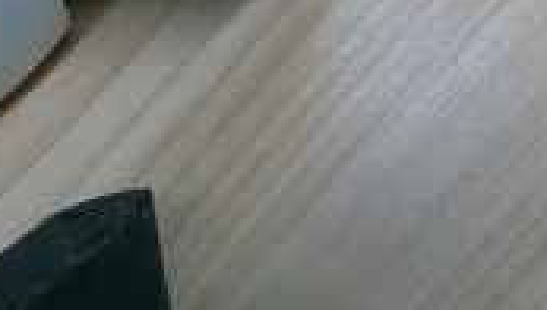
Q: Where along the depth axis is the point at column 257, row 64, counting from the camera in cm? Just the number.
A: 12.5
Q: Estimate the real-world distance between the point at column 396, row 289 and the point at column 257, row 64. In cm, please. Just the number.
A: 4.8
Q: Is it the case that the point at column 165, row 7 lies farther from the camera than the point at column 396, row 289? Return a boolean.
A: True
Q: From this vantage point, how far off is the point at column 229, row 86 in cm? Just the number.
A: 12.4
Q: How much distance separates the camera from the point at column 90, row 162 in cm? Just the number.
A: 12.1
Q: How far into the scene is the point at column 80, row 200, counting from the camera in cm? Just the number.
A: 11.8
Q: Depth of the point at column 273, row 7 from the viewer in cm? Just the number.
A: 13.1
